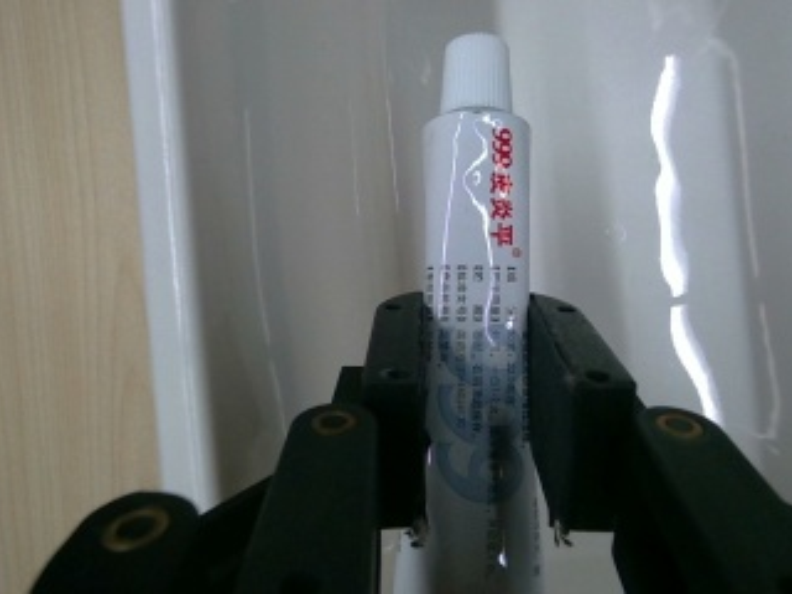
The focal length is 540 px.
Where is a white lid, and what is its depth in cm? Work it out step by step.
Pixel: (476, 82)
Opposite edges: (445, 73), (509, 71)
Span in the image = √((509 − 445)² + (73 − 71)²) = 64 px
True span ≈ 1.3 cm
Distance = focal length × true span ÷ span in the image = 540 × 1.3 ÷ 64 = 11.0 cm
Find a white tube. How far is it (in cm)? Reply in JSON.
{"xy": [476, 555], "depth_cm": 8.9}
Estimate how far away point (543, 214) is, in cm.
19.4
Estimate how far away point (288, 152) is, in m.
0.205
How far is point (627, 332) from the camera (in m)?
0.191
